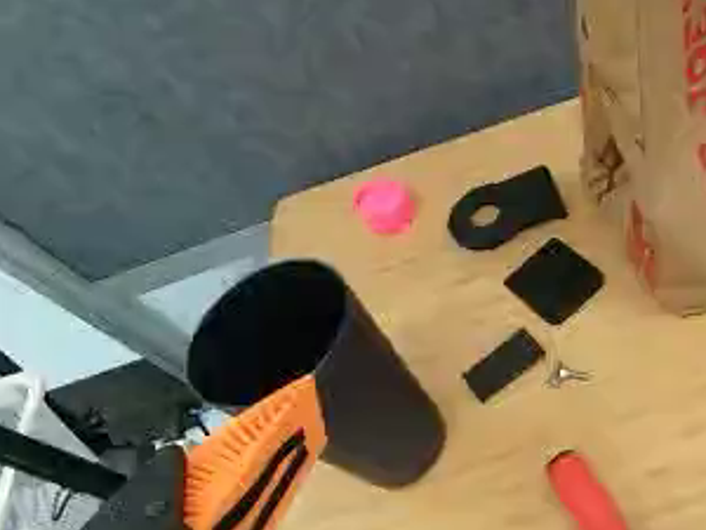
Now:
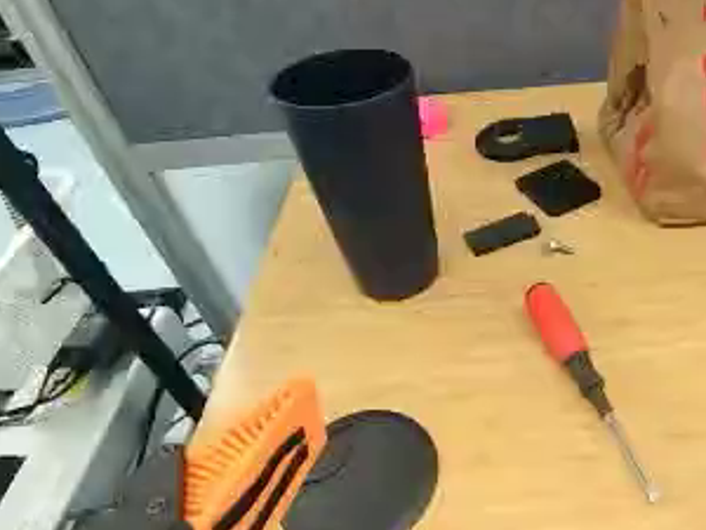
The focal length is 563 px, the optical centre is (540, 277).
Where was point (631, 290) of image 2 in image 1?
[663, 423]
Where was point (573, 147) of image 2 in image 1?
[560, 213]
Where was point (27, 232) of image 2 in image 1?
[11, 468]
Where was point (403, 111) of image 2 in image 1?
[353, 353]
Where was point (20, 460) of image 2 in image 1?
out of view
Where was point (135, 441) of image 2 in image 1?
out of view
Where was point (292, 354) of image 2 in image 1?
out of view
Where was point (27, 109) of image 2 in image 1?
out of view
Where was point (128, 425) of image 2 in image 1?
out of view
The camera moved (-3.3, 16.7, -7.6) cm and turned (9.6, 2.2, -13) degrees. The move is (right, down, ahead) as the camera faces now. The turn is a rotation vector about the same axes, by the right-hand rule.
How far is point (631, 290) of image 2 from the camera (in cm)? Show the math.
Same point in image 1: (663, 423)
Lens distortion: small
Corrected for the turn = (663, 423) rotated by (-9.6, -2.2, 13) degrees = (599, 551)
Parallax in y = 551 - 290 = 261 px
Pixels from centre = 551 - 277 = 274 px
Depth = (focal length * move down - pixels from centre * move ahead) / parallax = (563 * 16.7 - 274 * (-7.6)) / 261 = (9402.1 - (-2082.4)) / 261 = 11484.5 / 261 = 44.0 cm
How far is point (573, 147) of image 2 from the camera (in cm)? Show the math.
Same point in image 1: (560, 213)
Lens distortion: small
Corrected for the turn = (560, 213) rotated by (-9.6, -2.2, 13) degrees = (542, 311)
Parallax in y = 311 - 147 = 164 px
Pixels from centre = 311 - 277 = 34 px
Depth = (focal length * move down - pixels from centre * move ahead) / parallax = (563 * 16.7 - 34 * (-7.6)) / 164 = (9402.1 - (-258.4)) / 164 = 9660.5 / 164 = 58.9 cm
